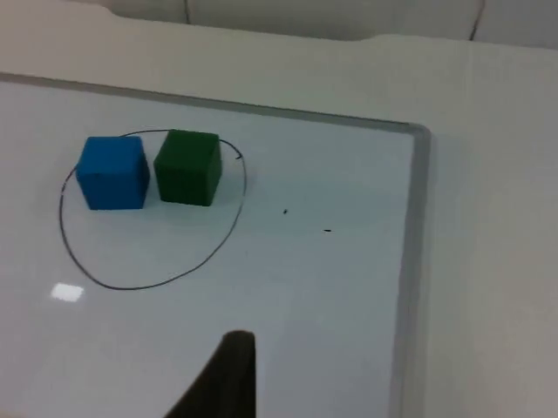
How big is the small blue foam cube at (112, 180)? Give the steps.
Real size ~ 6.7 cm
Endpoints: (112, 137), (112, 209)
Size in the image = 209 - 137 = 72 px
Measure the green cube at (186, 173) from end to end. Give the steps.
Real size ~ 6.7 cm
Endpoints: (184, 203), (191, 132)
Size in the image = sqrt((191 - 184)**2 + (203 - 132)**2) = 71 px
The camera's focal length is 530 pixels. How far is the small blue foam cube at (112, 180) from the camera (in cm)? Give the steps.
Distance from the camera = focal length * real size / size in the image = 530 * 6.7 / 72 = 49.3 cm
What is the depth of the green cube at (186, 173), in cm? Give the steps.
Distance from the camera = focal length * real size / size in the image = 530 * 6.7 / 71 = 50.0 cm
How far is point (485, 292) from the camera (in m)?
0.446
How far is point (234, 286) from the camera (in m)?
0.445
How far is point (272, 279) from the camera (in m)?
0.449
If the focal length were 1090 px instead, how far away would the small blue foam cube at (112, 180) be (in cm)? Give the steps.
Distance from the camera = focal length * real size / size in the image = 1090 * 6.7 / 72 = 101.4 cm
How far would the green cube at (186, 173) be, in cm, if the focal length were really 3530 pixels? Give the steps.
Distance from the camera = focal length * real size / size in the image = 3530 * 6.7 / 71 = 333.1 cm
